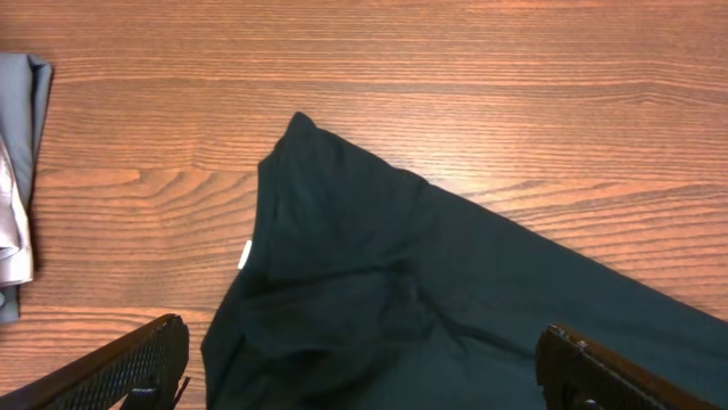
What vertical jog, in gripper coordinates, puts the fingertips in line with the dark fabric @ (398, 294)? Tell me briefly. It's 13.8 cm down.
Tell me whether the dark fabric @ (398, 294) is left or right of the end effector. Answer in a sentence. Horizontally, the dark fabric @ (398, 294) is offset from the gripper to the right.
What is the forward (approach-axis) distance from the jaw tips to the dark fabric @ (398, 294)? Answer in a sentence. Along the tool axis, the dark fabric @ (398, 294) sits beyond the tool tip by 18.4 cm.
